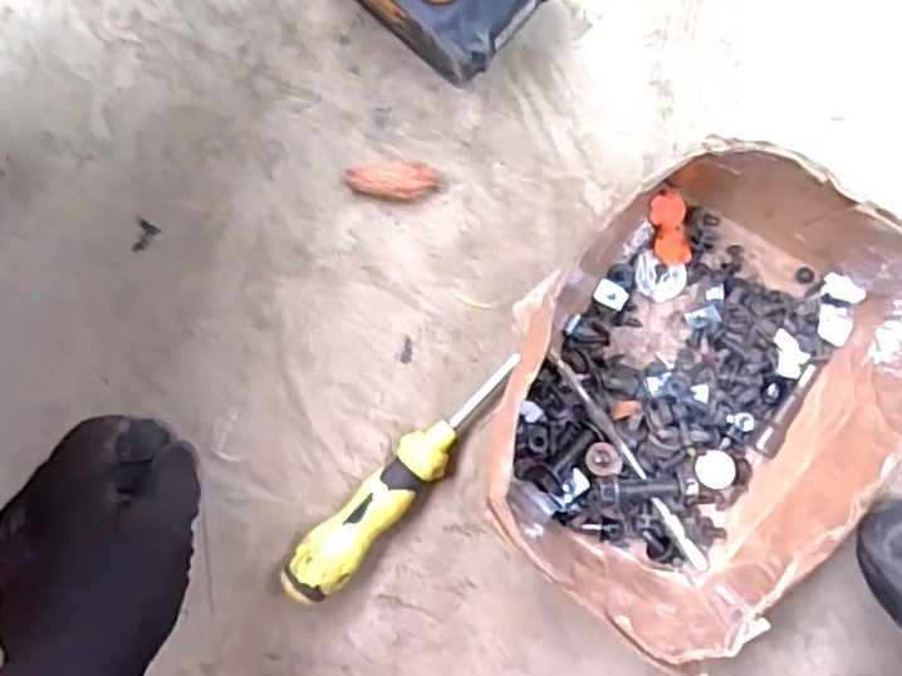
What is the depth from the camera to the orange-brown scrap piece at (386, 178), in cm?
41.9
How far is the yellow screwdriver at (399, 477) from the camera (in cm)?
41.0
